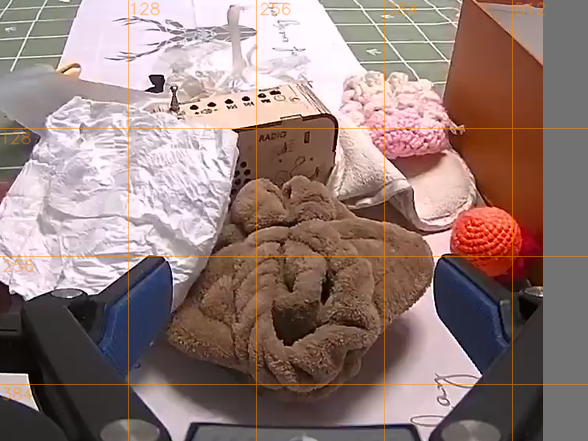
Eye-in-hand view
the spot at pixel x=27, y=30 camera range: 58.4 cm
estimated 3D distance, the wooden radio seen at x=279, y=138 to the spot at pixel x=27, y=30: 40.3 cm
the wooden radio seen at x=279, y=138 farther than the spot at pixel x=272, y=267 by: 6.4 cm
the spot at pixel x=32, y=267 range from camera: 27.6 cm
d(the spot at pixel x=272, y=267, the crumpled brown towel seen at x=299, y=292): 2.3 cm
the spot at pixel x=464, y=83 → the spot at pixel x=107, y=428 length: 40.6 cm
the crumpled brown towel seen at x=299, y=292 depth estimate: 25.8 cm
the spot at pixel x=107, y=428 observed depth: 6.5 cm
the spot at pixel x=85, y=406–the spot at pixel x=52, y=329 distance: 2.5 cm
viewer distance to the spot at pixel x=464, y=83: 41.4 cm
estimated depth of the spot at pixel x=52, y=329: 9.1 cm
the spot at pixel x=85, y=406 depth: 7.0 cm
